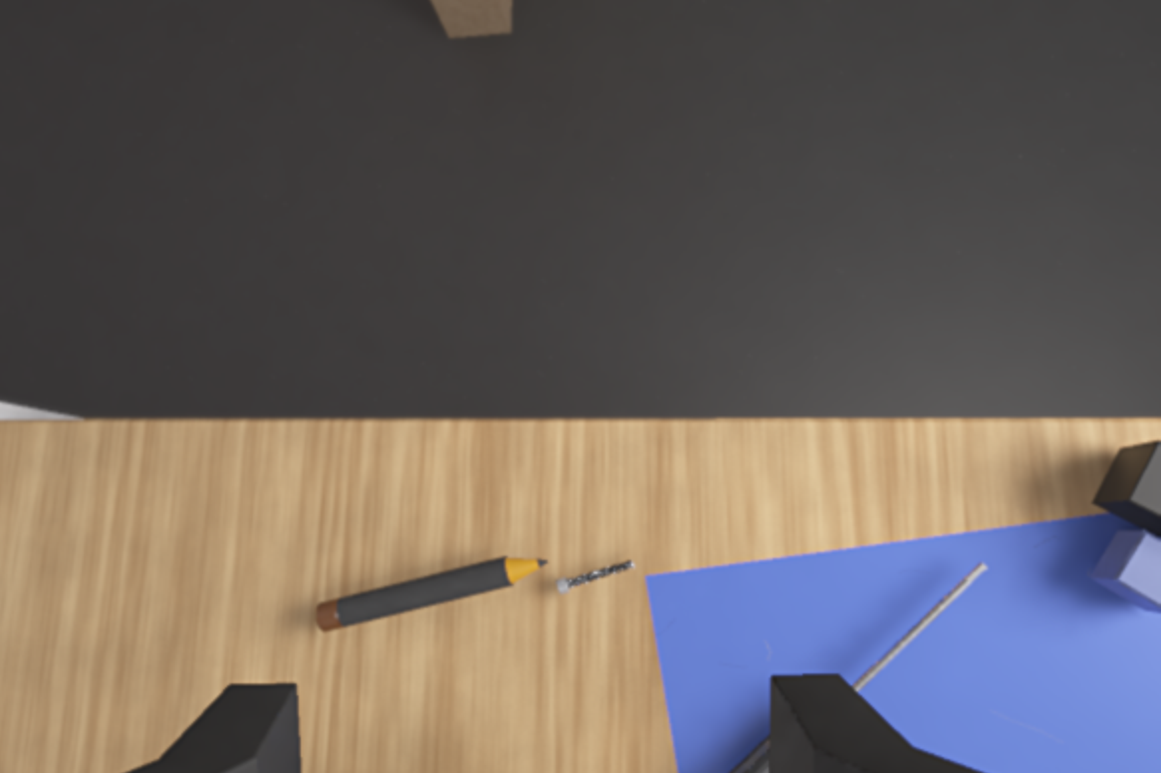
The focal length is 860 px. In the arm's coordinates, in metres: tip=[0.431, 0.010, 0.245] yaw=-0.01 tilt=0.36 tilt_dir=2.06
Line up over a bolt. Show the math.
Bolt: pixel (592, 576)
Going straight down, the gripper lands at: (647, 595)
Error right in the image ≈ -0.025 m
Error up in the image ≈ 0.009 m
Image right, in the arm's axes = (cos(yaw), sin(yaw)) = (cos(-0.01), sin(-0.01)) = (1.000, -0.010)
Image up, in the arm's axes = (-sin(yaw), cos(yaw)) = (0.010, 1.000)
Move = error right · image right + error up · image up = -0.025 · (1.000, -0.010) + 0.009 · (0.010, 1.000) = (-0.025, 0.009) m
New position = tip + move = (0.431, 0.010) + (-0.025, 0.009) = (0.406, 0.019) m
Distance to move = √((-0.025)² + 0.009²) = 0.027 m
Lined up before moving (within 0.02 m)? 0.027 ≥ 0.02, so no
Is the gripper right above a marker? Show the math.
Marker: pixel (423, 592)
Going straight down, the gripper lands at: (647, 595)
Error right in the image ≈ -0.106 m
Error up in the image ≈ 0.003 m
Image right, in the arm's axes = (cos(yaw), sin(yaw)) = (cos(-0.01), sin(-0.01)) = (1.000, -0.010)
Image up, in the arm's axes = (-sin(yaw), cos(yaw)) = (0.010, 1.000)
Move = error right · image right + error up · image up = -0.106 · (1.000, -0.010) + 0.003 · (0.010, 1.000) = (-0.106, 0.004) m
New position = tip + move = (0.431, 0.010) + (-0.106, 0.004) = (0.325, 0.014) m
Distance to move = √((-0.106)² + 0.004²) = 0.106 m
Lined up (within 0.02 m)? 0.106 ≥ 0.02, so no
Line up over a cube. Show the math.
Cube: pixel (1132, 568)
Going straight down, the gripper lands at: (647, 595)
Error right in the image ≈ 0.197 m
Error up in the image ≈ 0.010 m
Image right, in the arm's axes = (cos(yaw), sin(yaw)) = (cos(-0.01), sin(-0.01)) = (1.000, -0.010)
Image up, in the arm's axes = (-sin(yaw), cos(yaw)) = (0.010, 1.000)
Move = error right · image right + error up · image up = 0.197 · (1.000, -0.010) + 0.010 · (0.010, 1.000) = (0.197, 0.008) m
New position = tip + move = (0.431, 0.010) + (0.197, 0.008) = (0.628, 0.018) m
Distance to move = √(0.197² + 0.008²) = 0.197 m
Lined up before moving (within 0.02 m)? 0.197 ≥ 0.02, so no
